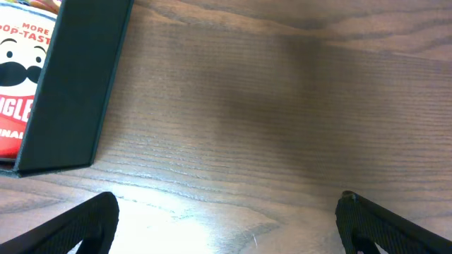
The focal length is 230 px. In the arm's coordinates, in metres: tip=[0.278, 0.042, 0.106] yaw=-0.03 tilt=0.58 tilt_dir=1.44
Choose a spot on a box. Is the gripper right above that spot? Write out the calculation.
Box: at (61, 135)
Going straight down, the gripper lands at: (216, 182)
Error right in the picture ≈ -0.110 m
Error up in the picture ≈ 0.037 m
Picture right, in the arm's axes = (cos(yaw), sin(yaw)) = (cos(-0.03), sin(-0.03)) = (1.000, -0.030)
Picture up, in the arm's axes = (-sin(yaw), cos(yaw)) = (0.030, 1.000)
Move = error right × picture right + error up × picture up = -0.110 × (1.000, -0.030) + 0.037 × (0.030, 1.000) = (-0.109, 0.040) m
Target = tip + move = (0.278, 0.042) + (-0.109, 0.040) = (0.169, 0.082) m
Distance to move = √((-0.109)² + 0.040²) = 0.116 m
Lined up (within 0.02 m)? 0.116 ≥ 0.02, so no
